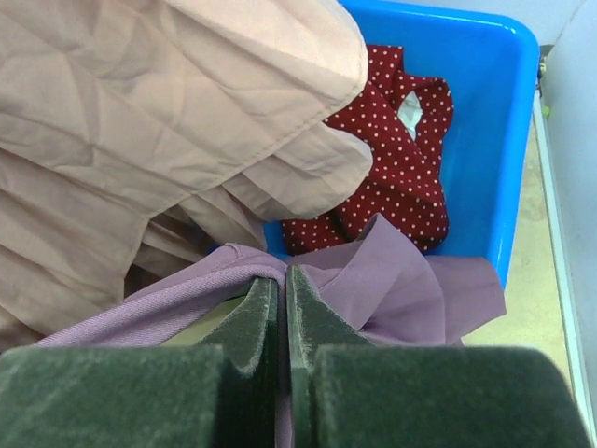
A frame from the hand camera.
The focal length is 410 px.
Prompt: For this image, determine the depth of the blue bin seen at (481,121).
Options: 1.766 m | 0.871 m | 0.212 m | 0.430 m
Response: 0.430 m

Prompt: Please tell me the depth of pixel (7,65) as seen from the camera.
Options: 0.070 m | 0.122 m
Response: 0.122 m

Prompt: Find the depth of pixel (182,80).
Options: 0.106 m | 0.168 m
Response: 0.168 m

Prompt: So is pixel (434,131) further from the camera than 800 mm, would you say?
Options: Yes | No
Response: No

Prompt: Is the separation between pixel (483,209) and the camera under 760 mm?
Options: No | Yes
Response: Yes

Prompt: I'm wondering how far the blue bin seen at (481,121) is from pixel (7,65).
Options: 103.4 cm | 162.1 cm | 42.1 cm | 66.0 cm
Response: 42.1 cm

